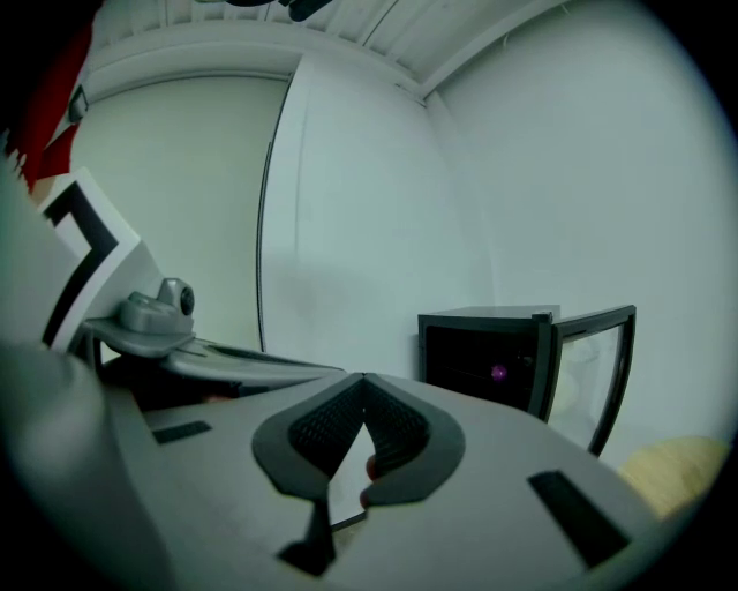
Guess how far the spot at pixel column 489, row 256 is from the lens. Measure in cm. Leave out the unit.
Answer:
83.1
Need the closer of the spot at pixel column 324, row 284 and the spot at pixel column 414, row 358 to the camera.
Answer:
spot at pixel column 324, row 284
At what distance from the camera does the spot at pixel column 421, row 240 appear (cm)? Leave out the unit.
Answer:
76.7
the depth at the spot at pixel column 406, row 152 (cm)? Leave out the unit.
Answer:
78.8
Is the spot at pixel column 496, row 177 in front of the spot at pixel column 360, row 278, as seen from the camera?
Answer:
no
